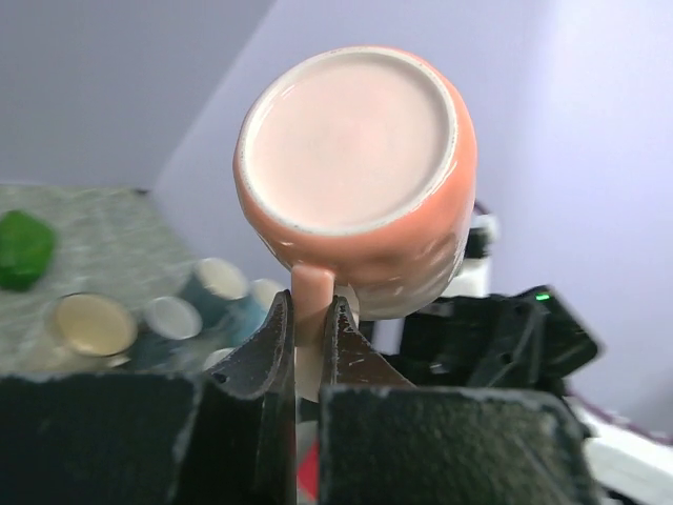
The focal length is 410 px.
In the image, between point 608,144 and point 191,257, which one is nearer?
point 608,144

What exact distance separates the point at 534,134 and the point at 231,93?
55.1cm

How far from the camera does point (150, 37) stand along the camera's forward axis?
616 millimetres

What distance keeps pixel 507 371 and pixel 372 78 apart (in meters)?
0.196

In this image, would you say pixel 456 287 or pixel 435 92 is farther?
pixel 456 287

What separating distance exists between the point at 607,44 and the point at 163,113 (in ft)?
2.413

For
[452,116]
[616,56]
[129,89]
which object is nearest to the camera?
[452,116]

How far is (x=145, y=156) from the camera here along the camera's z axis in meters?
0.805

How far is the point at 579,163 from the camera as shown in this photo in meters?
0.639

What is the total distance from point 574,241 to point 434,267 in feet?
2.074

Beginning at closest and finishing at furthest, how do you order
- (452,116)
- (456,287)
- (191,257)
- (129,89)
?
1. (452,116)
2. (456,287)
3. (129,89)
4. (191,257)

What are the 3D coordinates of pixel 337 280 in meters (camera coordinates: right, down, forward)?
(0.001, 0.008, 0.125)

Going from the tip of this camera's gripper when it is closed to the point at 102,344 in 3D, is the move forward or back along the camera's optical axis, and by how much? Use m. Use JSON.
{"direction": "forward", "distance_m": 0.299}

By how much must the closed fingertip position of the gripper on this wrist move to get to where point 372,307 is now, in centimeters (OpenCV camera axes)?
(2.0, 0.1, 0.1)

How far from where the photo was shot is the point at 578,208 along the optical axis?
0.649m

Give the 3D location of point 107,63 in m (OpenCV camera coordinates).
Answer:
(-0.334, -0.282, 0.599)

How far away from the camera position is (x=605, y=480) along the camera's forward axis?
1.289 ft

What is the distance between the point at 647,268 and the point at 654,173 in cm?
14.7

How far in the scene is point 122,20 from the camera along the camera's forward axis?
56.3cm

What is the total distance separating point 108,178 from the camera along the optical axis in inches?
30.73

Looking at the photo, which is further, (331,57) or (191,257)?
(191,257)

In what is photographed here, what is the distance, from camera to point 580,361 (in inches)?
13.34

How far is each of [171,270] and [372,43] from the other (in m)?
0.533

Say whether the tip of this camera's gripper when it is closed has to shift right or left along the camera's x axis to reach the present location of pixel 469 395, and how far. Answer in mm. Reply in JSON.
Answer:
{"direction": "right", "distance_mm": 17}

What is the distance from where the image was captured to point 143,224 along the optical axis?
0.787 m

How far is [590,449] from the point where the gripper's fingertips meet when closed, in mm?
372

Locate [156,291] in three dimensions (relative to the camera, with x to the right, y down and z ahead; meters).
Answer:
(-0.295, 0.061, 0.676)
